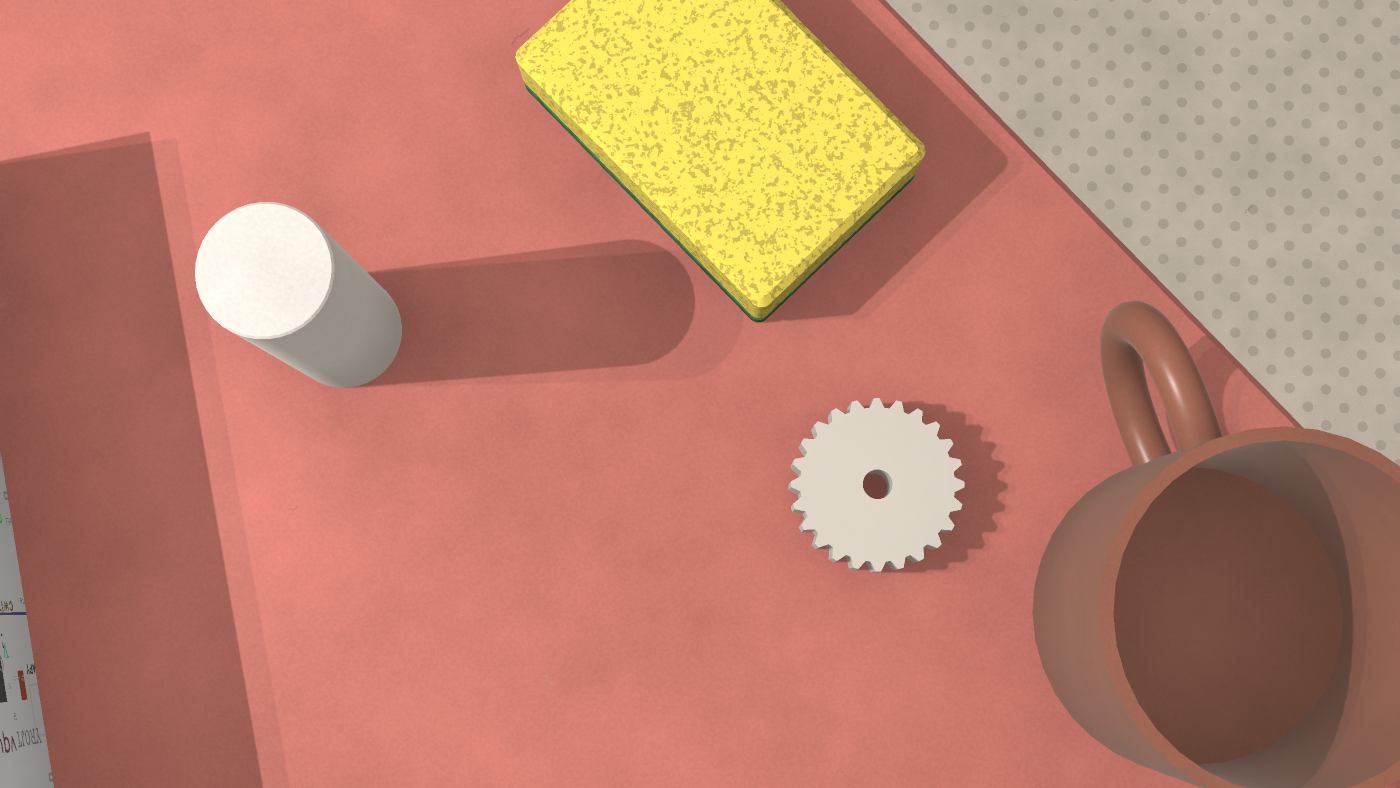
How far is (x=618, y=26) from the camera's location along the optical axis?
446mm

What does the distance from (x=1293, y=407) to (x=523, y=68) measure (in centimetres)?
78.9

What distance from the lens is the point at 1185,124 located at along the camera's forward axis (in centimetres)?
113.6

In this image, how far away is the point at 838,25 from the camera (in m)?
0.47

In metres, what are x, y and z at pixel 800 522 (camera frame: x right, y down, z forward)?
(0.026, 0.033, 0.459)

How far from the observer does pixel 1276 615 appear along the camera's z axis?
45.1cm

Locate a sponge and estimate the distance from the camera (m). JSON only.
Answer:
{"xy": [725, 132], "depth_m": 0.443}

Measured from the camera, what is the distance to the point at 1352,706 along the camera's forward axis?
16.73 inches

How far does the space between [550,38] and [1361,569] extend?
0.24m

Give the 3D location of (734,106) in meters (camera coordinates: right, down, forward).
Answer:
(0.008, -0.071, 0.444)

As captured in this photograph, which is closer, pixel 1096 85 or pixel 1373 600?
pixel 1373 600

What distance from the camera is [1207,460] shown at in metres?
0.43

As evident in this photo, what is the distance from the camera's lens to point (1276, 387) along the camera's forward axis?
1116 mm

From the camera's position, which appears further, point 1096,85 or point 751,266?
point 1096,85

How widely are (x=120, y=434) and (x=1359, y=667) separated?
12.34 inches

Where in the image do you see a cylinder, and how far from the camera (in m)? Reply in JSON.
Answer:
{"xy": [297, 295], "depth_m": 0.379}

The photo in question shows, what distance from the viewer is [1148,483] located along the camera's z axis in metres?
0.38

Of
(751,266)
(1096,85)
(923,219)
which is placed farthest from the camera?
(1096,85)

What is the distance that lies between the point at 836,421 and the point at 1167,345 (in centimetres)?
8.8
